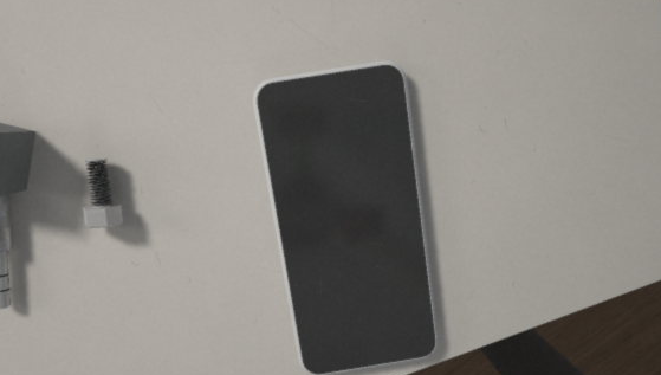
Query: Work out how far the bolt at pixel <101, 198> is from the camera's viewpoint.
Result: 9.1 inches
Query: Estimate the camera's range to the phone at pixel <348, 215>.
Result: 9.6 inches
Query: Tell me the distance between the bolt at pixel <101, 198> and the surface at <295, 123>.
Result: 3.8 inches
Query: From the camera, how far is the surface at <185, 64>?
Result: 9.3 inches
